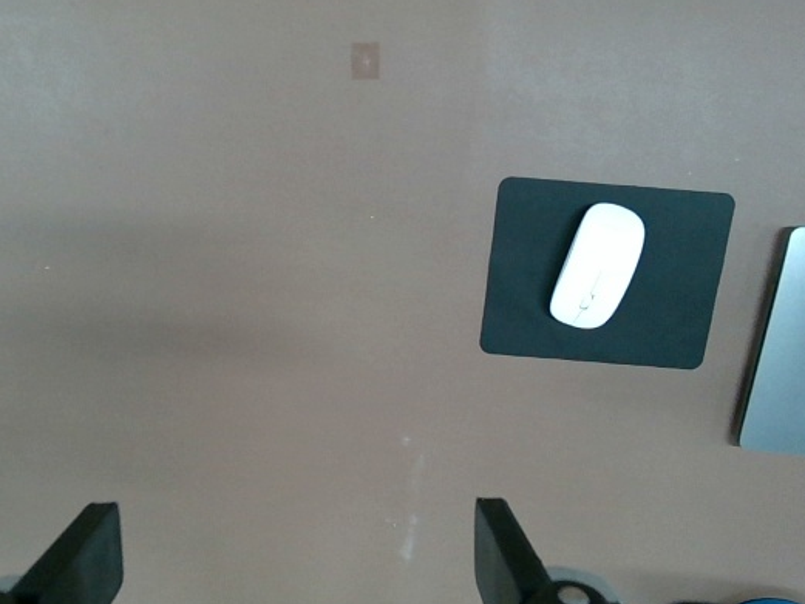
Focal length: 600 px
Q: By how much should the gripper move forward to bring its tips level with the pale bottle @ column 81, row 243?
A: No pale bottle in view, so I can't say.
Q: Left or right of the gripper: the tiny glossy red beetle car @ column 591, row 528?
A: I can't find the tiny glossy red beetle car in this picture.
